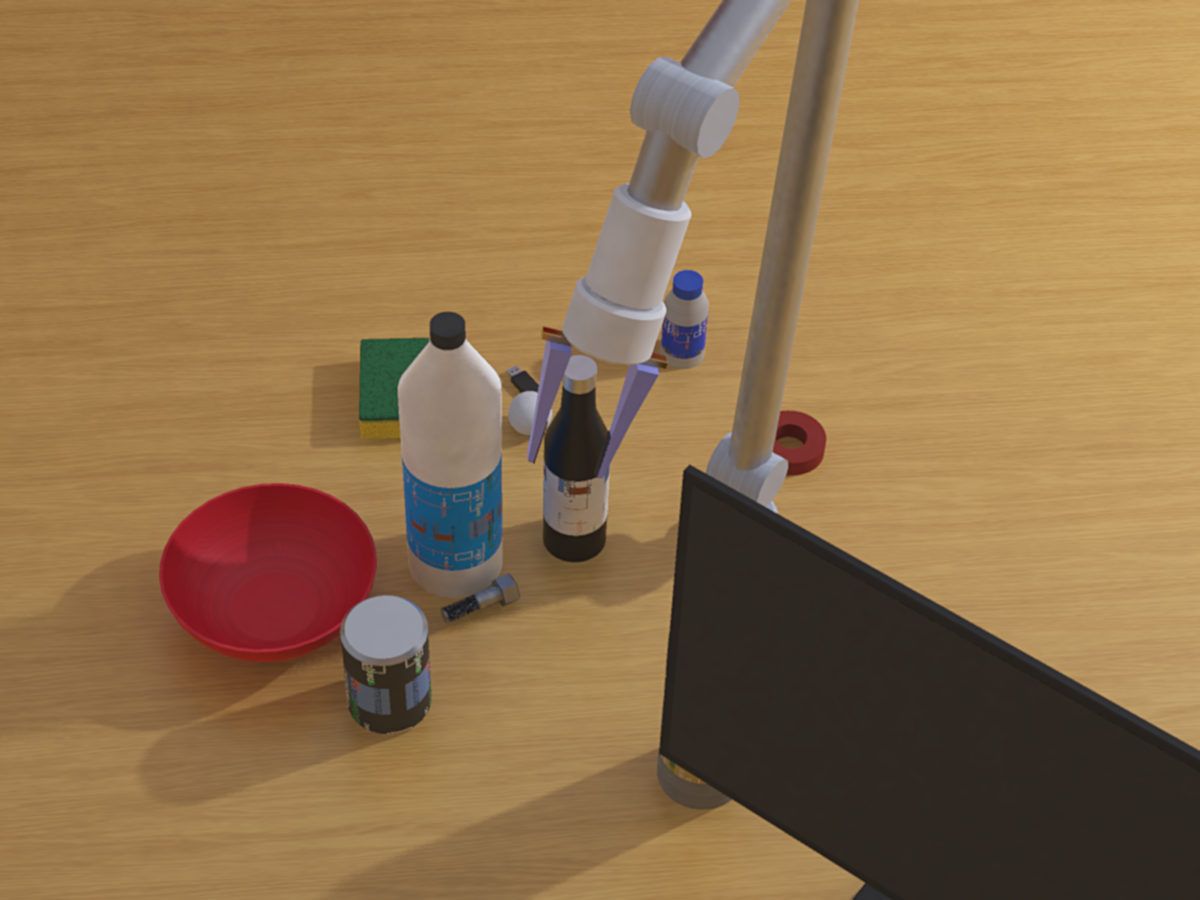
How long would a straight line from the bowl at (267, 571) to pixel (372, 329) be, in m? Roughly is fine.
=> 0.3 m
Depth of pixel (1044, 652) from the viewer, in m? Roughly is fine.
=> 2.0 m
Which is nearer to us in this shot, the can at (386, 664) or the bottle at (685, 321)?
=> The can
